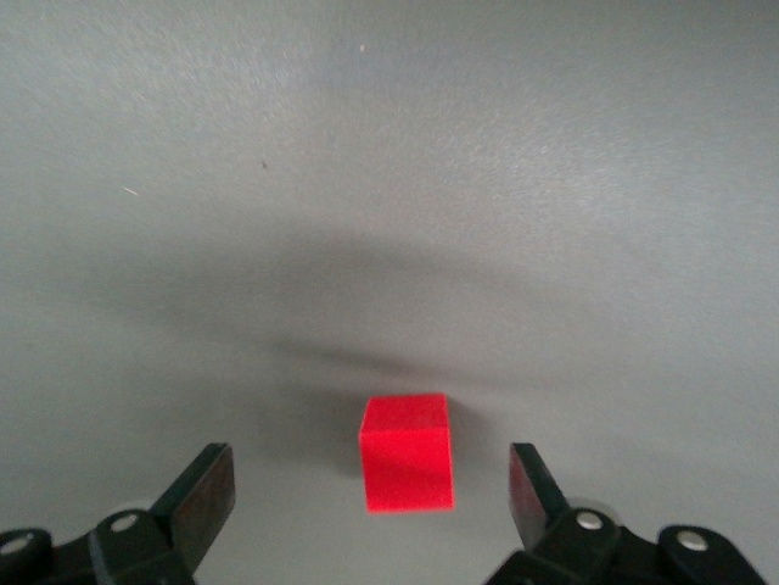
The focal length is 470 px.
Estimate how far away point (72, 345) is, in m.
0.219
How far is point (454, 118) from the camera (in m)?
0.196
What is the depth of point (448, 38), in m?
0.191
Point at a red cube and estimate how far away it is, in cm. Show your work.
Location: (408, 452)
Endpoints: (402, 395), (409, 512)
Size in pixels = √((409 - 402)² + (512 - 395)²) = 117 px
Actual size ≈ 4.9 cm
Distance from the camera = focal length · actual size / size in pixels = 470 · 4.9 / 117 = 19.7 cm
